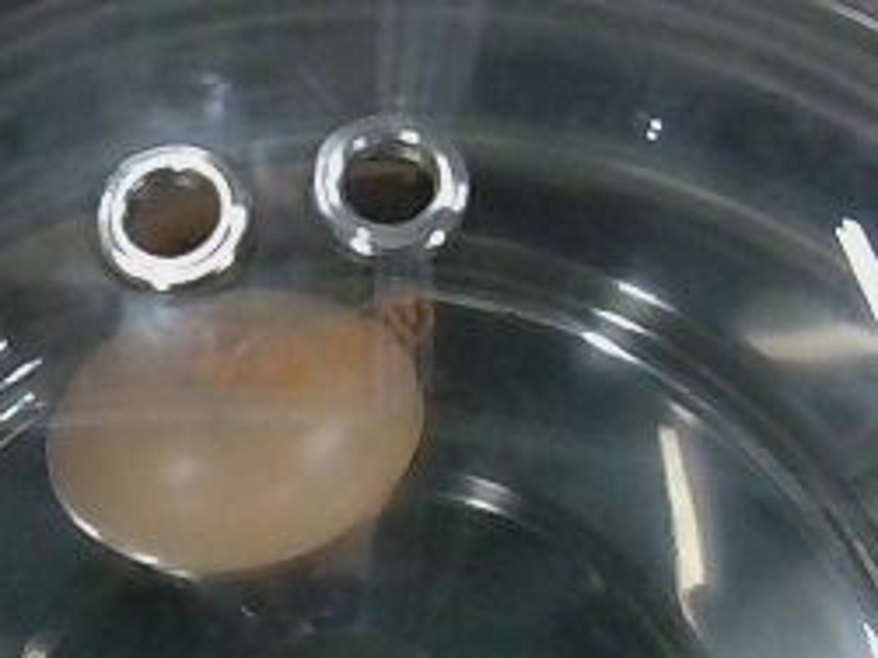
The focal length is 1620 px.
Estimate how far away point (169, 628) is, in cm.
28.2
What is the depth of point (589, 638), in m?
0.28
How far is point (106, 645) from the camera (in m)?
0.28
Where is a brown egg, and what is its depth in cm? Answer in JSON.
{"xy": [243, 421], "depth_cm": 25.8}
